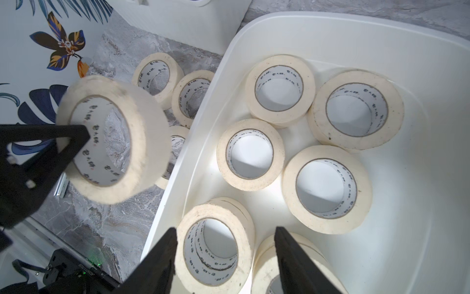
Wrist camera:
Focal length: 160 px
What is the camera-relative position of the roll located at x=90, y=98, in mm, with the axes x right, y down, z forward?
(-143, -44, 171)
